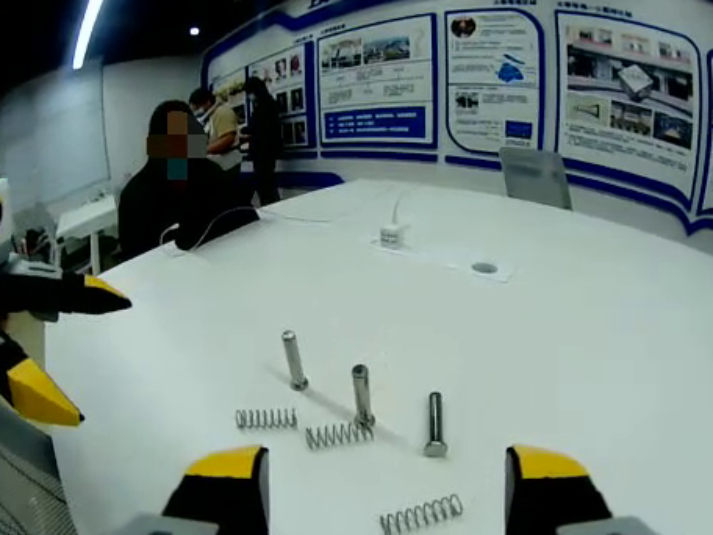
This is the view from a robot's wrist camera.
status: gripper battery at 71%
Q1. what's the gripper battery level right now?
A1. the gripper battery is at 71%.

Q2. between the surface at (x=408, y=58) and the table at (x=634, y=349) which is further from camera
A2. surface at (x=408, y=58)

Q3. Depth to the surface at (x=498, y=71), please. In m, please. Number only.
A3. 1.73

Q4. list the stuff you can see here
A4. metal pins, springs, a white table, yellow-tipped gripper fingers, a grey chair back, a small white box-like thing with a cable, wall posters and some people.

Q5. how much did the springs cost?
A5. i can't tell what the springs cost from a photo.

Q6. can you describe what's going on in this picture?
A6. a gripper with yellow-tipped fingers is over a white table with some metal pins and springs on it, while a few people and blue-and-white wall posters are in the background.

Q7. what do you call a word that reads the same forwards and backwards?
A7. it's called a palindrome.

